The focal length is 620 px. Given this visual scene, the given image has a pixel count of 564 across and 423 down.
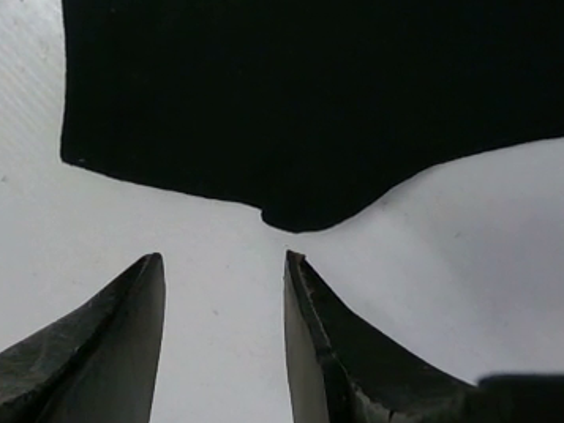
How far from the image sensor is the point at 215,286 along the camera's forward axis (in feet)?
0.875

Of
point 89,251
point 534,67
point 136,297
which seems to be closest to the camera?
point 136,297

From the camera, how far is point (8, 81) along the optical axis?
248 millimetres

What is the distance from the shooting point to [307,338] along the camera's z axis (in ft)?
0.318

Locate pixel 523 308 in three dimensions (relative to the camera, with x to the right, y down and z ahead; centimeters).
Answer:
(9.4, 3.8, 25.0)

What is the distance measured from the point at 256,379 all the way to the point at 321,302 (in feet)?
0.587

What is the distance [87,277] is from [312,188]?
112mm

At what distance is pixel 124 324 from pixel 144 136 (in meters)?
0.147

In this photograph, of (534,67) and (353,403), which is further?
(534,67)

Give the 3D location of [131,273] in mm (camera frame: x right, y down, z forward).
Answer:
(-31, 13, 129)

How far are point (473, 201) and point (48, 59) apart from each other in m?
0.176

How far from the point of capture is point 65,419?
73 mm

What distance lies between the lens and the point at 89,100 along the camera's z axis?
0.780 ft

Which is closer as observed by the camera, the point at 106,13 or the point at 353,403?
the point at 353,403

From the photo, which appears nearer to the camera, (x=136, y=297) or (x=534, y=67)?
(x=136, y=297)

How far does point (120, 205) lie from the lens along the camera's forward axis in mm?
260

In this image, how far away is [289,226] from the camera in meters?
0.243

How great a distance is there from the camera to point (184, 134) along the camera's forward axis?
23.9 centimetres

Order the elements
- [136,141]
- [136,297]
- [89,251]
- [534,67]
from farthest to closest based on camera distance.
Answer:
[89,251], [136,141], [534,67], [136,297]

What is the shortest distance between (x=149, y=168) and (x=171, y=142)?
1.4cm

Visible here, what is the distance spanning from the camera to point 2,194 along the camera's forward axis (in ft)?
0.875

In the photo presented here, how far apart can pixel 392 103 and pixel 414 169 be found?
0.086 feet

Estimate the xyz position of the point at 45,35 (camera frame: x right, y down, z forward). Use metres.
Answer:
(-0.095, -0.070, 0.240)
